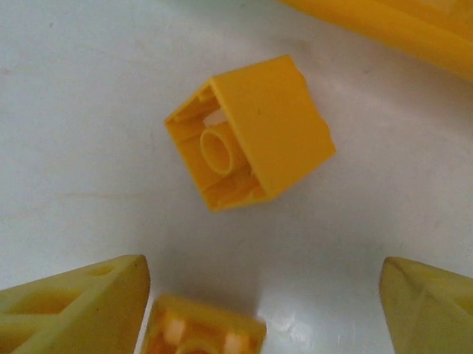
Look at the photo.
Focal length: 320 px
Prompt: Give the depth of the yellow brick at column 250, row 133 relative to the camera. A rough figure will do.
Response: roughly 3 inches

